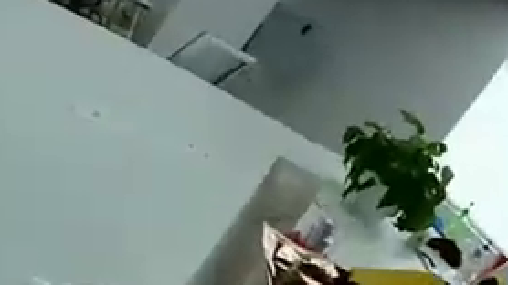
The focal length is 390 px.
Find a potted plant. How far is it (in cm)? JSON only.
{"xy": [399, 167], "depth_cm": 104.0}
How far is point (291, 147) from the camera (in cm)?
132.4
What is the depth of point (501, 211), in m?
2.282
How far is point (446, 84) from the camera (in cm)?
268.7
